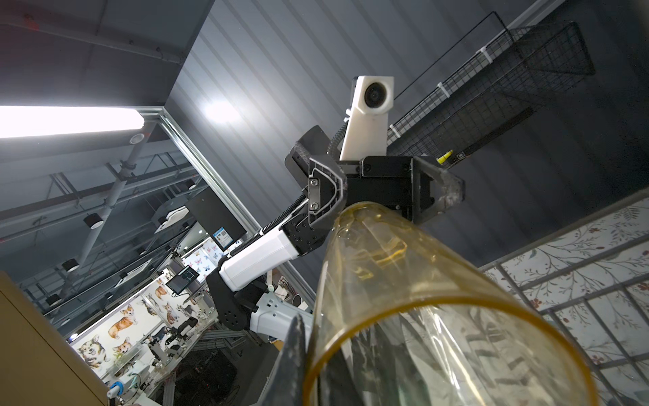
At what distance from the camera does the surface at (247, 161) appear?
~72.9 cm

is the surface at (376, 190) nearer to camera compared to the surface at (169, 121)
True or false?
true

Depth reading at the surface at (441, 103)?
~51.1 cm

